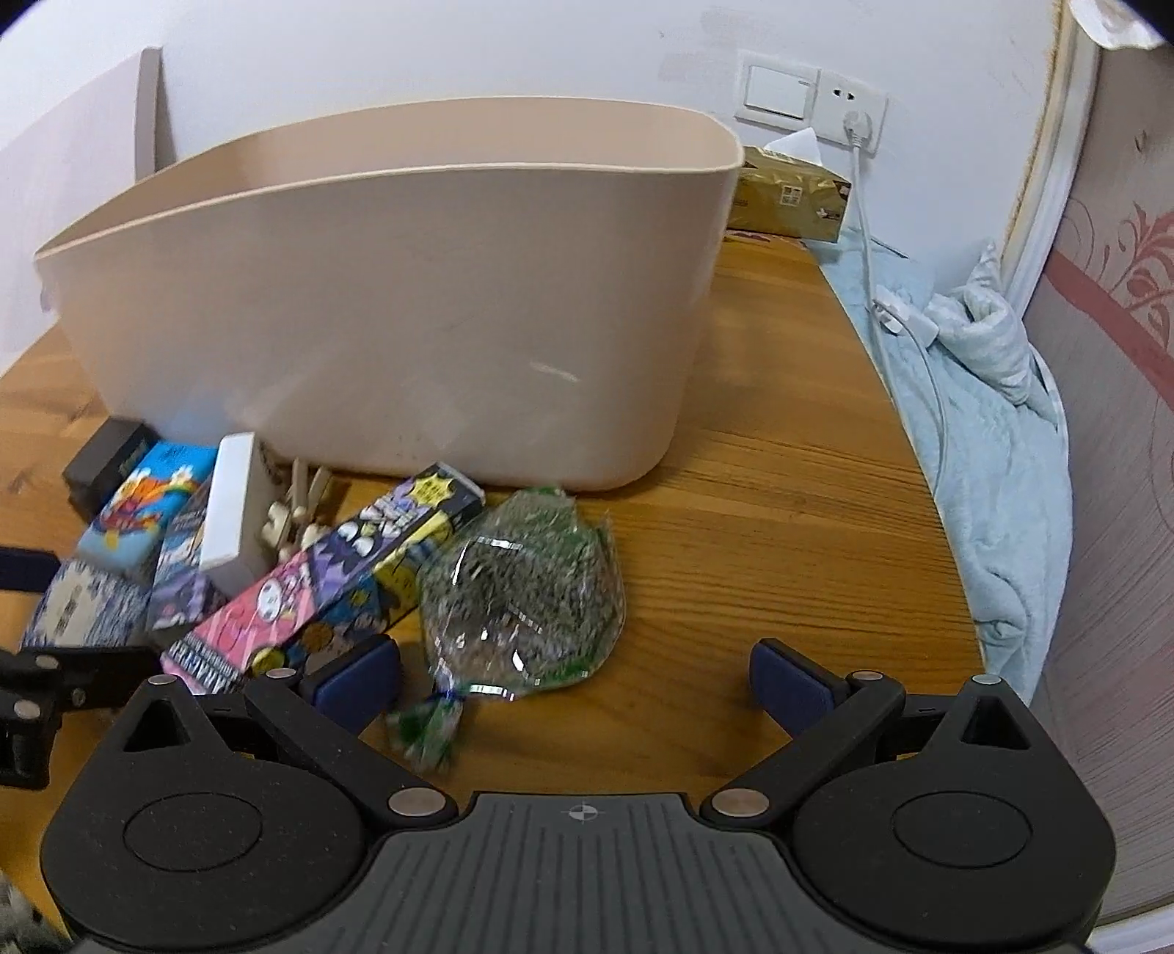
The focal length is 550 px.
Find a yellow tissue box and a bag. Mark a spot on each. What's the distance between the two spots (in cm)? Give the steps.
Yellow tissue box: pixel (789, 194), depth: about 38.9 cm
Bag: pixel (522, 594), depth: about 14.2 cm
Offset in the image plane: about 35.6 cm
Depth offset = 38.9 - 14.2 = 24.7 cm
Total distance = sqrt(offset in the image plane^2 + depth offset^2) = sqrt(35.6^2 + 24.7^2) = 43.3 cm
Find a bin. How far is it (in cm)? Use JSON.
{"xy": [382, 315], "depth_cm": 13.4}
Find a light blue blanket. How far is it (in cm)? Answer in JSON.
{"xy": [976, 455], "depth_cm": 34.9}
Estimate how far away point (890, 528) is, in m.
0.20
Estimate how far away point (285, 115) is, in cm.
49.0
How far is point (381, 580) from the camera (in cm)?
15.0
